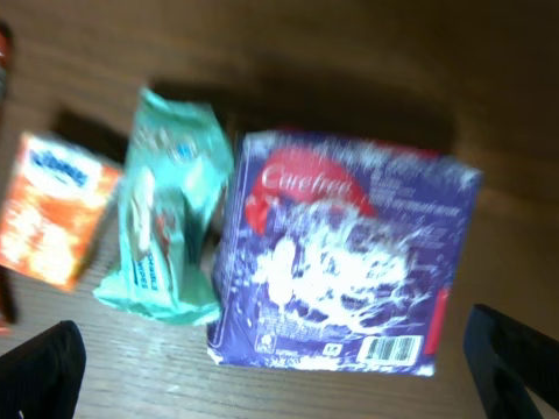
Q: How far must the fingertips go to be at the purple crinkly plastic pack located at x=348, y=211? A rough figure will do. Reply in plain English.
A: The fingertips are 98 mm from the purple crinkly plastic pack located at x=348, y=211.
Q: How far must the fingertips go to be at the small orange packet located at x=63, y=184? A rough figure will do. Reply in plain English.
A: The fingertips are 147 mm from the small orange packet located at x=63, y=184.
